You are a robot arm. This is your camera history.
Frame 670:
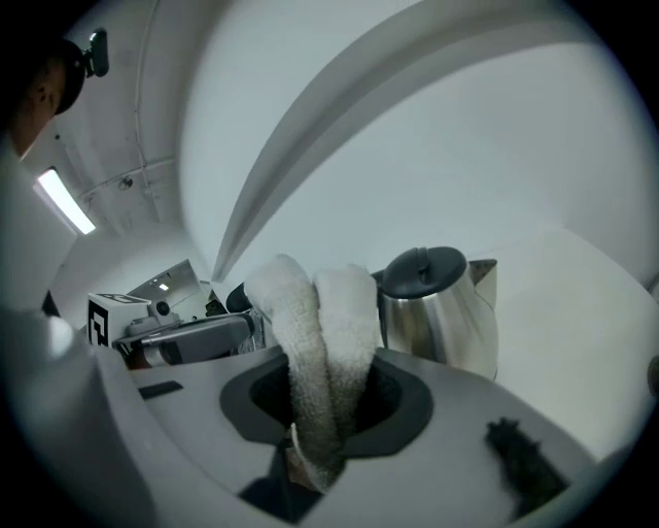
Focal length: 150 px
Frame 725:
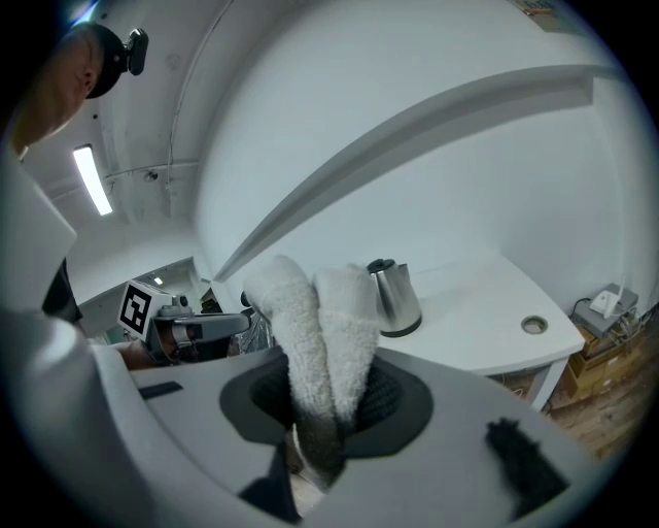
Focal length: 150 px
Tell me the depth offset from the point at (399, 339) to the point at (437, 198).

20.4 cm

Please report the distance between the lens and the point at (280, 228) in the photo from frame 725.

127.8 cm

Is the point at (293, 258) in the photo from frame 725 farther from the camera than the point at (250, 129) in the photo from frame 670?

Yes

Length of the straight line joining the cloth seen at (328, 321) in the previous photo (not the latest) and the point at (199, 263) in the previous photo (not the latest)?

362.8 cm

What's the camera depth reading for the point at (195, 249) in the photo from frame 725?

270.5 cm

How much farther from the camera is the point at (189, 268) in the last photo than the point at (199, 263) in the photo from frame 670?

86.0 cm

